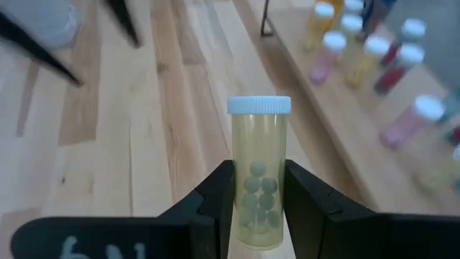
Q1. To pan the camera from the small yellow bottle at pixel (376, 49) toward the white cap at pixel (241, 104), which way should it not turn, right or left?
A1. right

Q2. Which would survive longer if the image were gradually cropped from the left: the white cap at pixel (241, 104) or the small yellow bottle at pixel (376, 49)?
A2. the small yellow bottle

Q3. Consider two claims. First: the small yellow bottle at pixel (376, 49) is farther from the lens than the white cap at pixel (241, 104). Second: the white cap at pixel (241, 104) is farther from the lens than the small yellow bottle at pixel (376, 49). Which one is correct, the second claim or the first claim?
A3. the first claim

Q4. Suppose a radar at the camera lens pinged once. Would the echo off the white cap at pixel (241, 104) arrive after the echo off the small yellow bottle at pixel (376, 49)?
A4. no

